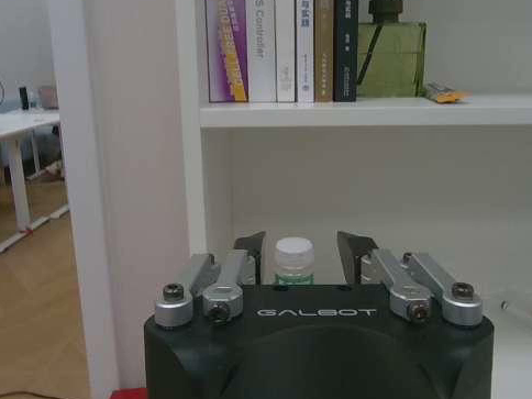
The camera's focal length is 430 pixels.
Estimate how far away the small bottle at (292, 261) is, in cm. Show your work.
Physical size ≈ 3.9 cm
Edges: (275, 261), (313, 261)
Size in the image = 313 − 275 = 38 px
Distance = focal length × physical size / size in the image = 430 × 3.9 / 38 = 44.1 cm
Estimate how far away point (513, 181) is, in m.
0.687
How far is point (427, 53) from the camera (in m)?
0.648
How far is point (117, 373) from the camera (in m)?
0.753
